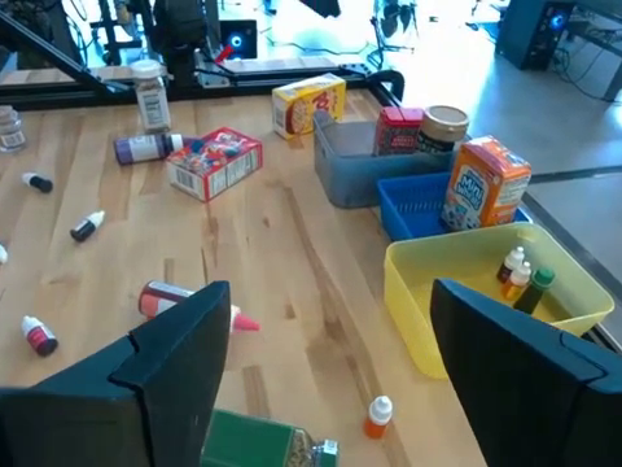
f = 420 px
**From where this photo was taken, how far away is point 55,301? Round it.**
I'd say 0.42 m.

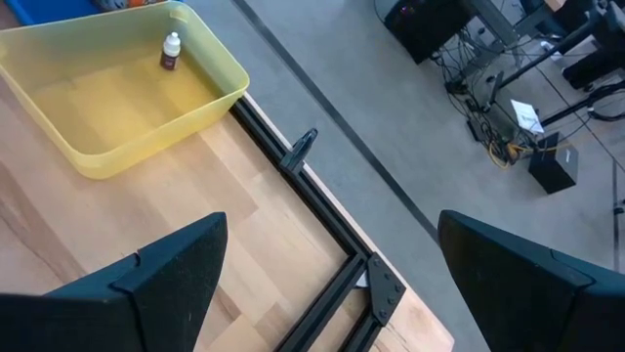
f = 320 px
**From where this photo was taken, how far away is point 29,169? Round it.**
I'd say 0.27 m.

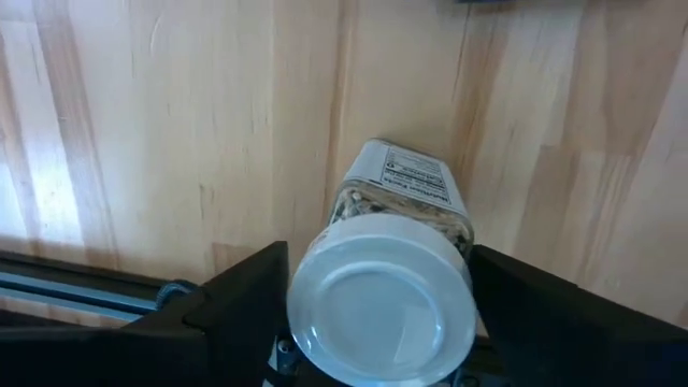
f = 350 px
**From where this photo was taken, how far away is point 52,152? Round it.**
I'd say 0.18 m.

